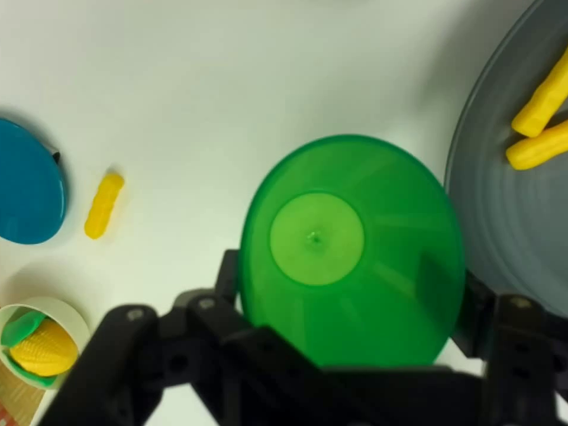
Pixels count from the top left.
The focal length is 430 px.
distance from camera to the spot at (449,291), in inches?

Around 5.7 in.

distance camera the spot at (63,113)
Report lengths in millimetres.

The depth is 282 mm.

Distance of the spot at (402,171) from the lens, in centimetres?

Estimated at 15.6 cm.

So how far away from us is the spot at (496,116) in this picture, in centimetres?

Around 22.1 cm.

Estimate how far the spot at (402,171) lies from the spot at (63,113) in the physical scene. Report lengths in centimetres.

About 23.4 cm apart.

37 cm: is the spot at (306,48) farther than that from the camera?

No.

